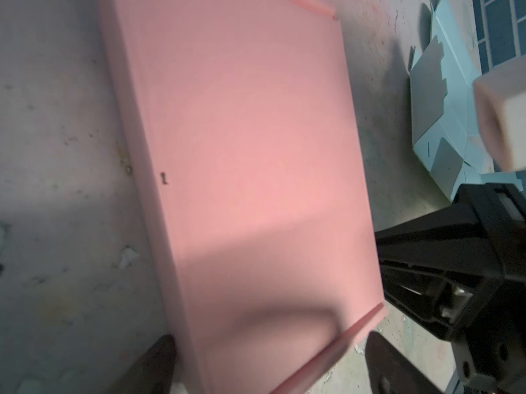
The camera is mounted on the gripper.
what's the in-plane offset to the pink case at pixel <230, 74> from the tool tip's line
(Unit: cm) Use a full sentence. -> Before approaching the pink case at pixel <230, 74>, the arm must first move 1.4 cm to the left and 9.5 cm up.
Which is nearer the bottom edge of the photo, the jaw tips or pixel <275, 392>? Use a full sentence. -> Pixel <275, 392> is nearer the bottom of the photo than the jaw tips.
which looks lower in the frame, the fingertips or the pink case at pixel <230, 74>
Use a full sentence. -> The fingertips are lower in the frame.
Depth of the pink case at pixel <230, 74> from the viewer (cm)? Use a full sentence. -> The camera's distance to the pink case at pixel <230, 74> comes out to 8.4 cm.
